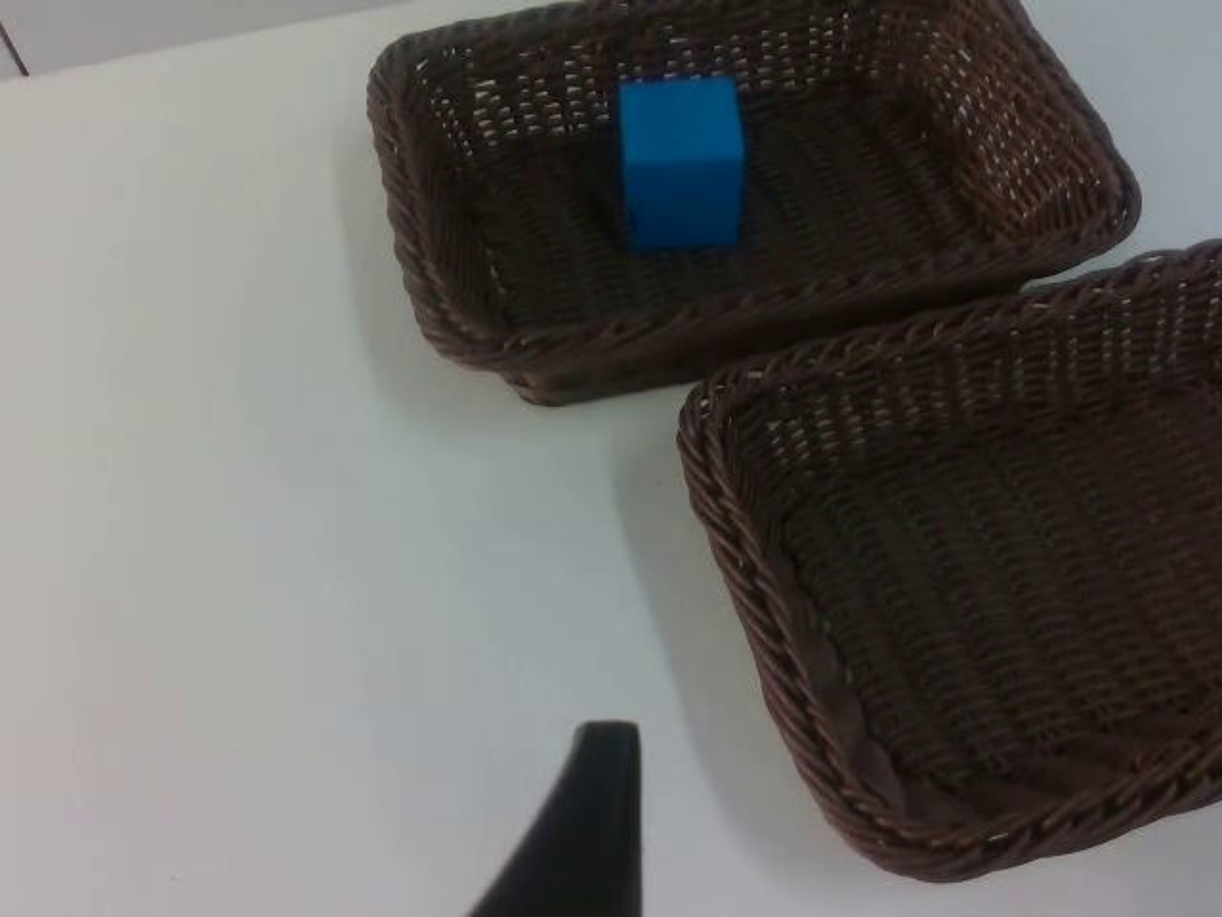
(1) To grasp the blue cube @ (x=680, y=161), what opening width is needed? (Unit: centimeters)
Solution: Somewhere near 4.9 centimeters.
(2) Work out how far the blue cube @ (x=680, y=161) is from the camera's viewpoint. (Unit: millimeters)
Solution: Depth: 477 millimeters.
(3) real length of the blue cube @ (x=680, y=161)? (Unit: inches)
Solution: Probably 2.7 inches.
